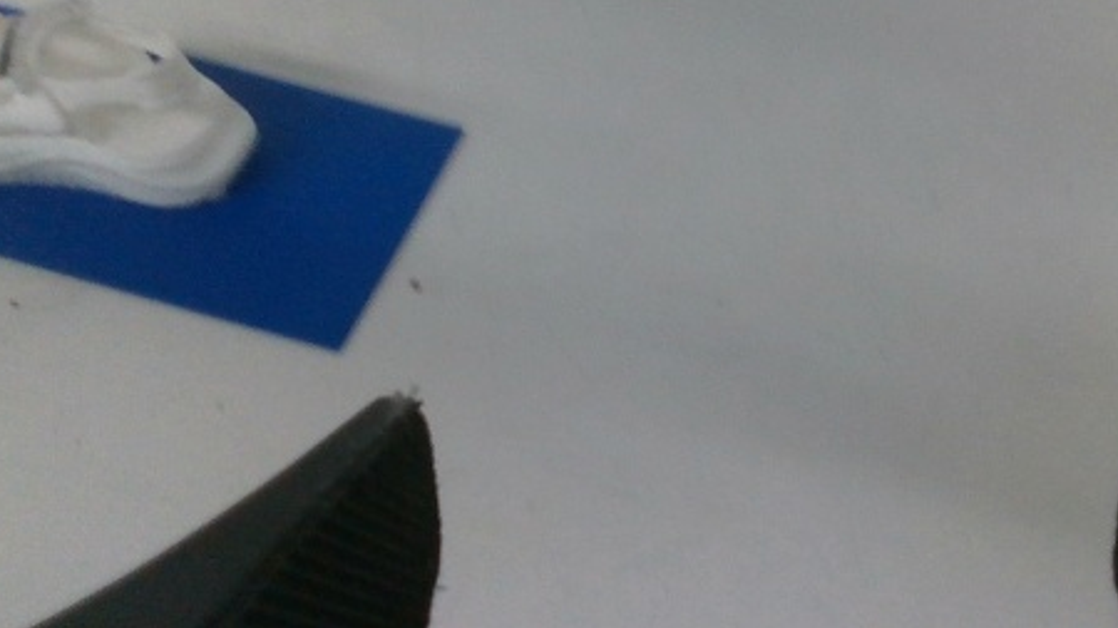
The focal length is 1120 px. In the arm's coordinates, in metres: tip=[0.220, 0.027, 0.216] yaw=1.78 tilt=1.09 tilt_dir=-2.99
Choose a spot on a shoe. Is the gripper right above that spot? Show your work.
Shoe: pixel (75, 112)
Going straight down, the gripper lands: below the image
Error right in the image ≈ -0.197 m
Error up in the image ≈ 0.202 m
Image right, in the arm's axes = (cos(yaw), sin(yaw)) = (cos(1.78), sin(1.78)) = (-0.208, 0.978)
Image up, in the arm's axes = (-sin(yaw), cos(yaw)) = (-0.978, -0.208)
Move = error right × image right + error up × image up = -0.197 × (-0.208, 0.978) + 0.202 × (-0.978, -0.208) = (-0.157, -0.235) m
Target = tip + move = (0.220, 0.027) + (-0.157, -0.235) = (0.063, -0.208) m
Distance to move = √((-0.157)² + (-0.235)²) = 0.283 m
Lined up (within 0.02 m)? 0.283 ≥ 0.02, so no
